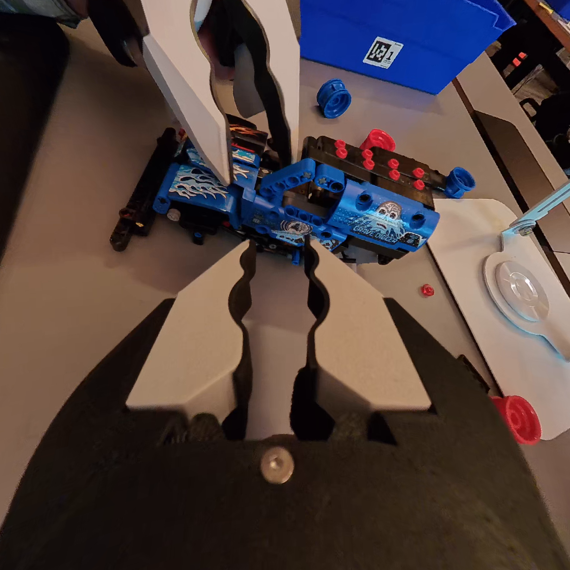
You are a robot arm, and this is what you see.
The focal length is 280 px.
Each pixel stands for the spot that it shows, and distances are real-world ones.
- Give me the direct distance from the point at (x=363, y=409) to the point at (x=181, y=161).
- About 5.9 inches apart.
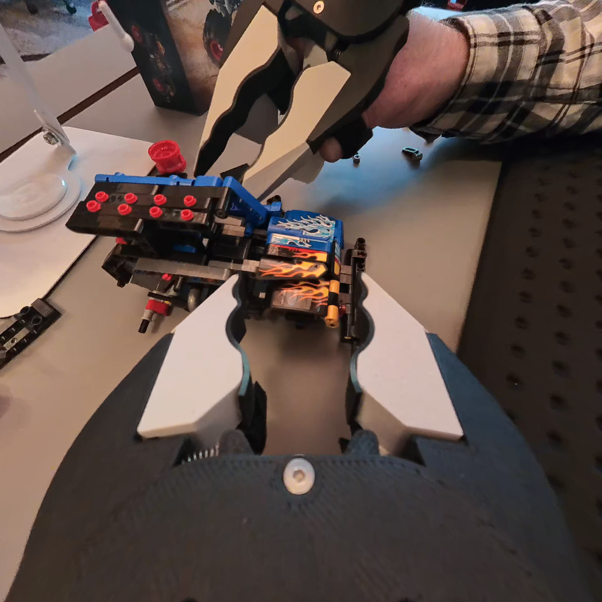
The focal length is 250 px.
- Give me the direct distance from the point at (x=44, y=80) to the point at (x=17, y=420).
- About 19.1 inches apart.
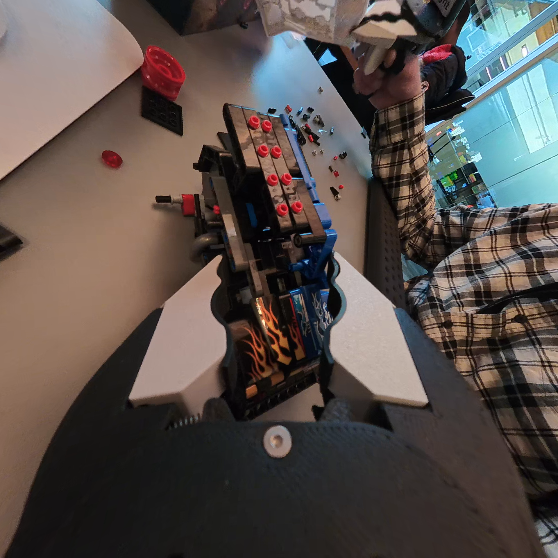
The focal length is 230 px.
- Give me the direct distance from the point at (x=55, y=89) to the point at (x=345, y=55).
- About 64.4 inches apart.
